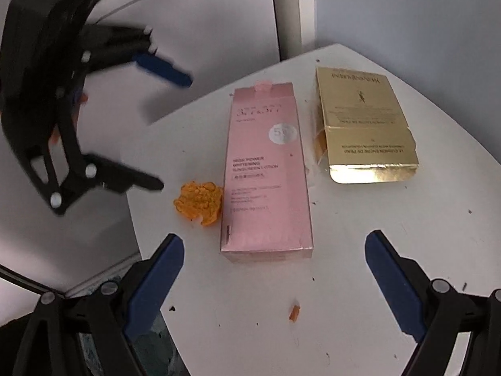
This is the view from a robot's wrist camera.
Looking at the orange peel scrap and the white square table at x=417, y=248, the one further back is the orange peel scrap.
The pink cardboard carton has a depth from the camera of 171 millimeters.
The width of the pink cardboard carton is 56 millimeters.
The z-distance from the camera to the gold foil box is 185 millimeters.
